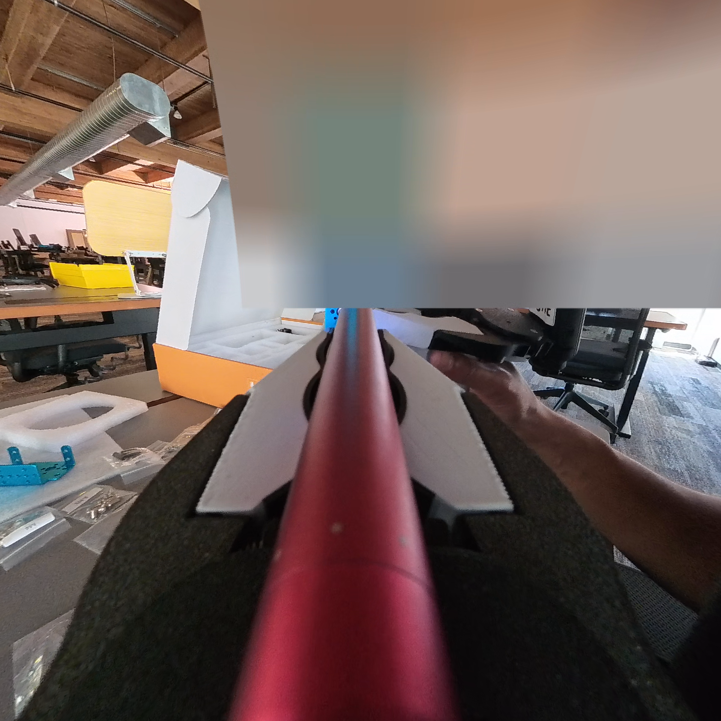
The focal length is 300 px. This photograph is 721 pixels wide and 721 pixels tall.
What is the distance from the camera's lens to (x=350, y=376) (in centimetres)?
8.9

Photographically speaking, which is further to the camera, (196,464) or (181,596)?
(196,464)

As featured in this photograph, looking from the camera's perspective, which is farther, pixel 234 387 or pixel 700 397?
pixel 700 397

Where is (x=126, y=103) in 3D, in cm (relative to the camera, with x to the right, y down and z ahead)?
(-257.7, -283.0, 333.0)

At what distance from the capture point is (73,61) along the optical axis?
4.139m

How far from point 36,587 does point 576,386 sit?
3.335 metres

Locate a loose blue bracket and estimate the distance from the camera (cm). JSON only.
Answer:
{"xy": [31, 468], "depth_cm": 29.4}

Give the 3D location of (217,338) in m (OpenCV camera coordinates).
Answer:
(-0.291, -0.044, 0.616)

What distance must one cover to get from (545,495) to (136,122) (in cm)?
544.5

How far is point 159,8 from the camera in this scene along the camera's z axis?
10.497 ft

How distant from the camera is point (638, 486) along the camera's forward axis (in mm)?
264

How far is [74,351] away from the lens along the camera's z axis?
1.650 m

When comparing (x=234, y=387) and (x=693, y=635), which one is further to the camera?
(x=234, y=387)

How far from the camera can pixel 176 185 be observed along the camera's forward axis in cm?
39.2

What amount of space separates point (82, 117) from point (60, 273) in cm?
462.2

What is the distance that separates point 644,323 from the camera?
5.460 feet

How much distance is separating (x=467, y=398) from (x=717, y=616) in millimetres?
272

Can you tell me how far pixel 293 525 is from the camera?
0.052 meters

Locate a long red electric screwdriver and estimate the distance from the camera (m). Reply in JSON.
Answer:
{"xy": [350, 507], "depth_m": 0.053}
